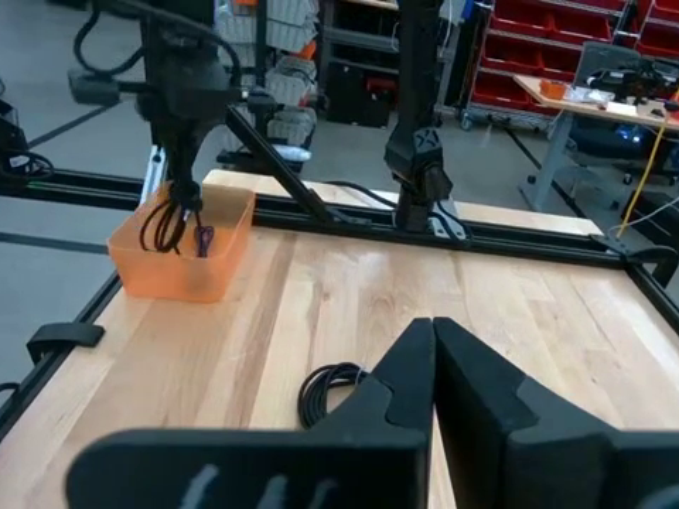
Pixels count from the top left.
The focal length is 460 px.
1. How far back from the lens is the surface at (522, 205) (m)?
2.86
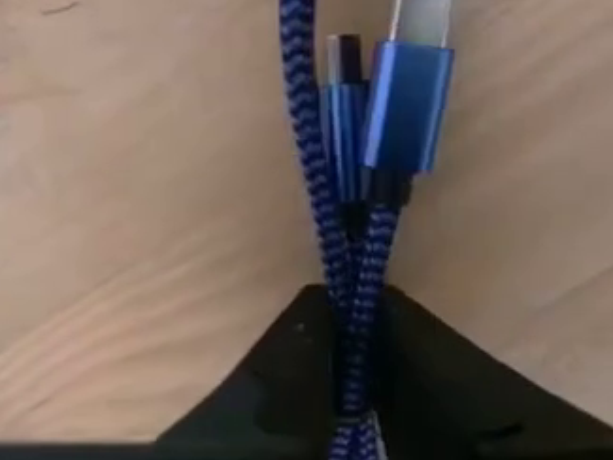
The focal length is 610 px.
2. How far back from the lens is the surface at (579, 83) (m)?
0.10
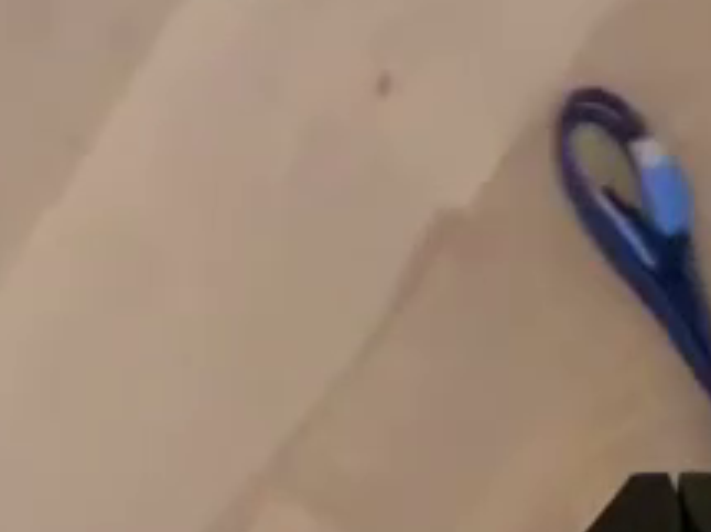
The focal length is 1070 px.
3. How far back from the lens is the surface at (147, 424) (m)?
0.31
